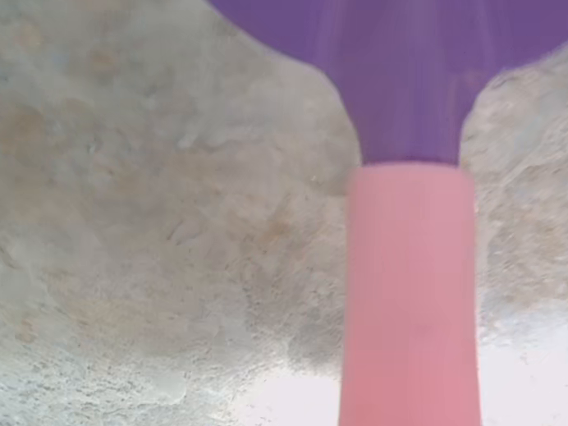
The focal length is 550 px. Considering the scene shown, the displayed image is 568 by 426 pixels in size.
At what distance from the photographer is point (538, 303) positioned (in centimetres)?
15.1

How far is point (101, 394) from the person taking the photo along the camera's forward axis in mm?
173

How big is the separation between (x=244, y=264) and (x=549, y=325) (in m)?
0.09

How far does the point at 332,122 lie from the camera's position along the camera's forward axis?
156 millimetres

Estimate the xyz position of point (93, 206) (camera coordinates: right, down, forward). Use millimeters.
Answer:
(-49, 0, 168)

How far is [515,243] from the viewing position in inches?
5.92

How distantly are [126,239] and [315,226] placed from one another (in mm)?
52

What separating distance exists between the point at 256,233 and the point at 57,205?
0.05 metres

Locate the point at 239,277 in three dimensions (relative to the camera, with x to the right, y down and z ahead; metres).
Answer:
(-0.011, 0.018, 0.163)

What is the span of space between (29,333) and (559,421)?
0.524 feet

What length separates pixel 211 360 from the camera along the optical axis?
167 millimetres

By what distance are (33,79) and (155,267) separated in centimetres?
5.2

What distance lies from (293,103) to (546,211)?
75mm

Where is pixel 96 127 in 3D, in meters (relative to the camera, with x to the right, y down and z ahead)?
(-0.046, -0.019, 0.165)

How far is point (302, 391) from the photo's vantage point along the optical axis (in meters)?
0.16

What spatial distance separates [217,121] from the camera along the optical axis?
6.30 inches

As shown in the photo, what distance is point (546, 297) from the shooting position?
150 millimetres

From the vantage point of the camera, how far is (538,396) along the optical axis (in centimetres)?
15.3
